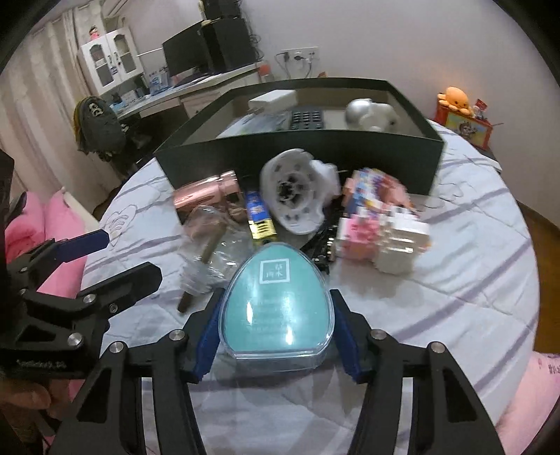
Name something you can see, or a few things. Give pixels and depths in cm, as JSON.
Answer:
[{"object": "teal egg-shaped case", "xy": [277, 305], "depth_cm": 9.6}]

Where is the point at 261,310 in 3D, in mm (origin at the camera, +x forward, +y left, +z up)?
(95, 7, -32)

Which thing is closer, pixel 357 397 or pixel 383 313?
pixel 357 397

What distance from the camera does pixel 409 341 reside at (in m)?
0.095

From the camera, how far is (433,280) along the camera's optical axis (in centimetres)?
11.3

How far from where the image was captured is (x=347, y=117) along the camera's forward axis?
0.220m

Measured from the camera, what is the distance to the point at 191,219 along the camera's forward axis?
0.151 metres

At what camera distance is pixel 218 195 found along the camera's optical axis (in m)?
0.155

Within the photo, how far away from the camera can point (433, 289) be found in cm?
10.9

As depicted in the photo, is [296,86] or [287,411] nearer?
[287,411]

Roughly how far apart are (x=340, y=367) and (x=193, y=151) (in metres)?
0.208

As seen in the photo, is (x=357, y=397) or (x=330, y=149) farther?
(x=330, y=149)

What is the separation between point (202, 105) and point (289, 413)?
1.317 metres

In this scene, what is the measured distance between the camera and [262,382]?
0.325ft

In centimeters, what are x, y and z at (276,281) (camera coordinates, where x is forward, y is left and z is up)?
(10.4, 0.0, -2.0)

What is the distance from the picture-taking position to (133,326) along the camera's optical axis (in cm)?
13.2

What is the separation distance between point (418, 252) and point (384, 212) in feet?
0.104

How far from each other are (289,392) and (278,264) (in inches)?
2.75
